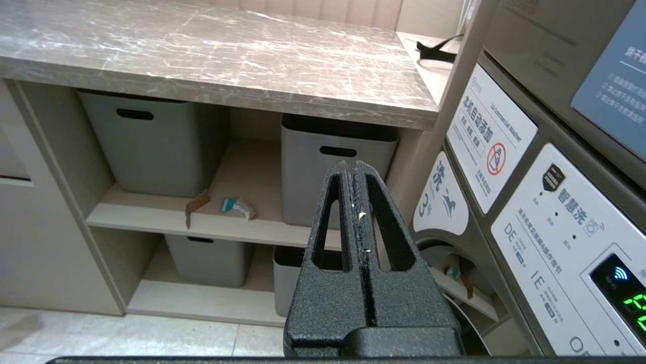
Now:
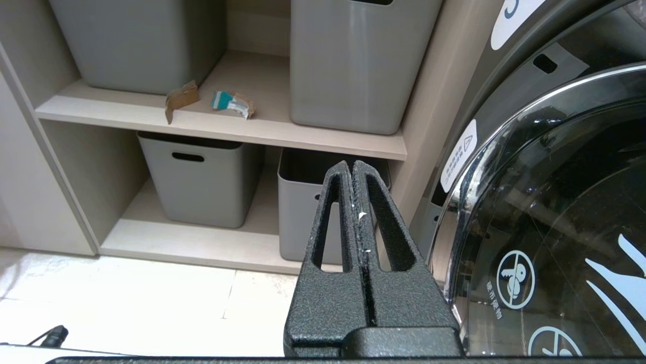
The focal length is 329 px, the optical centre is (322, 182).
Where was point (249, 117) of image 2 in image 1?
[250, 218]
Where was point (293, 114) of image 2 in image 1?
[285, 217]
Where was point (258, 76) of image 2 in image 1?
[257, 171]
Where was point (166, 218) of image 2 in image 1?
[180, 279]
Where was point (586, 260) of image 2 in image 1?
out of view
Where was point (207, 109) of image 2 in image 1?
[216, 211]
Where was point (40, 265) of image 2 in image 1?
[77, 323]
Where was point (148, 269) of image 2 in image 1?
[166, 325]
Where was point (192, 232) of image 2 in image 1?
[202, 291]
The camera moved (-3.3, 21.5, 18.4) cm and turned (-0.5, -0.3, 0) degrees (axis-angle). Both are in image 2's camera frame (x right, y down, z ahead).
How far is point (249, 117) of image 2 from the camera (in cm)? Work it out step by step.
In image 1: (250, 218)
Lens distortion: small
Corrected for the turn = (250, 218) rotated by (0.5, 0.3, 0) degrees = (252, 215)
Disparity in y = 215 - 117 = 98 px
Pixels from centre = 215 - 182 = 33 px
Depth = (focal length · move down - pixels from centre · move ahead) / disparity = (329 · 21.5 - 33 · 18.4) / 98 = (7073.5 - 607.2) / 98 = 6466.3 / 98 = 66.0 cm
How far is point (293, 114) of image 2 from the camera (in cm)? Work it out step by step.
In image 1: (285, 217)
Lens distortion: small
Corrected for the turn = (285, 217) rotated by (0.5, 0.3, 0) degrees = (287, 214)
Disparity in y = 214 - 114 = 100 px
Pixels from centre = 214 - 182 = 32 px
Depth = (focal length · move down - pixels from centre · move ahead) / disparity = (329 · 21.5 - 32 · 18.4) / 100 = (7073.5 - 588.8) / 100 = 6484.7 / 100 = 64.8 cm
